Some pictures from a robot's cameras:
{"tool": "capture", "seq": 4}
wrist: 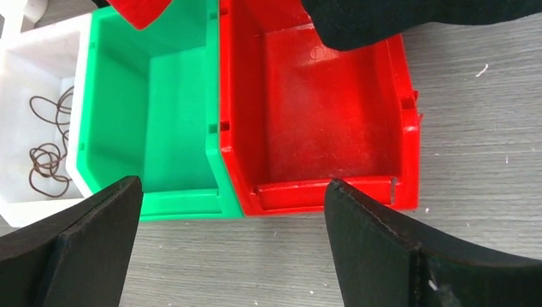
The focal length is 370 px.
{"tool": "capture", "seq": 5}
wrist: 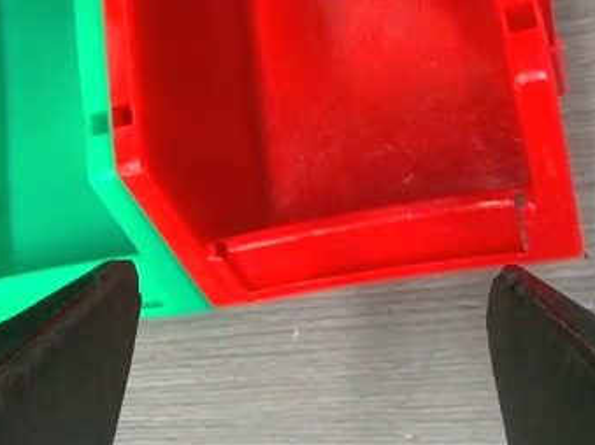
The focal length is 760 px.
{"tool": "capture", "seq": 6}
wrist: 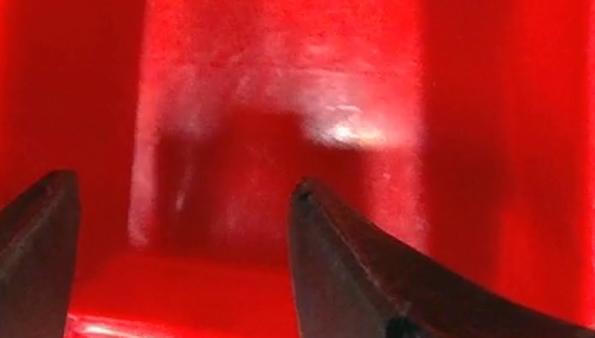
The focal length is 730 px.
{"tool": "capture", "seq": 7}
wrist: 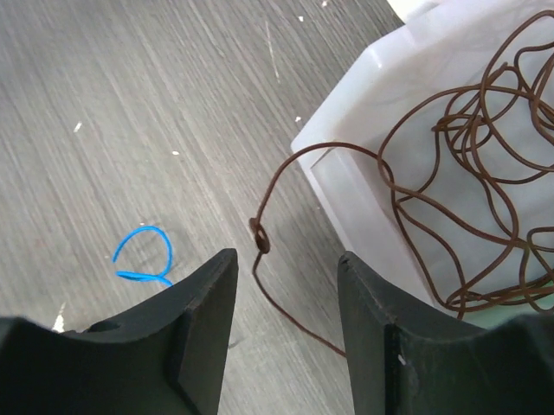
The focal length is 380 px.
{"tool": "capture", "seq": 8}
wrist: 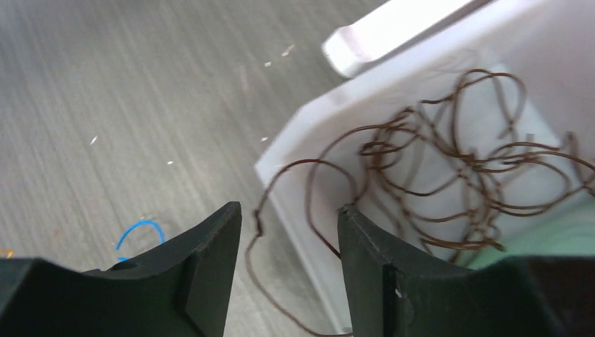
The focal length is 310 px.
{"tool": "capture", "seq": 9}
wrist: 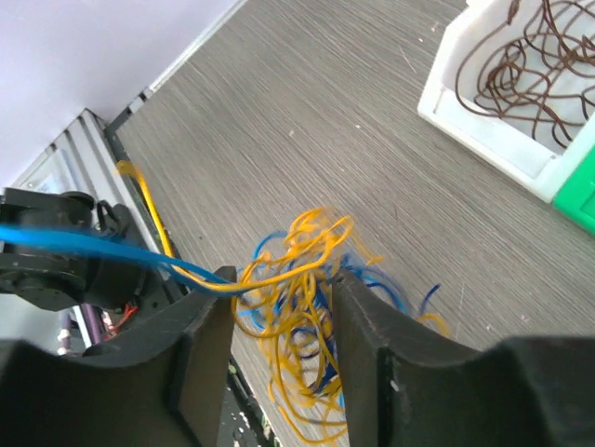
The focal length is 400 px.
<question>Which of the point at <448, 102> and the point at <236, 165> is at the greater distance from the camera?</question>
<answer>point at <236, 165></answer>
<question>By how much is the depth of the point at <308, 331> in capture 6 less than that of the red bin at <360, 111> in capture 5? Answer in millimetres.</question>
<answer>146</answer>
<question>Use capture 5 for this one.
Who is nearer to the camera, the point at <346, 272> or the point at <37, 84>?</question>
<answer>point at <346, 272></answer>
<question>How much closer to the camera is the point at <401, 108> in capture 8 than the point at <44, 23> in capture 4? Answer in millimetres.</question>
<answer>244</answer>
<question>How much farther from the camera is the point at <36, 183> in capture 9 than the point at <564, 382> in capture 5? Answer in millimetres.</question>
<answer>471</answer>
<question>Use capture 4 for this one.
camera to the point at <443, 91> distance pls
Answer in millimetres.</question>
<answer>290</answer>
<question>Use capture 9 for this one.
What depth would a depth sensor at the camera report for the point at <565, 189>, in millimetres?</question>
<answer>248</answer>
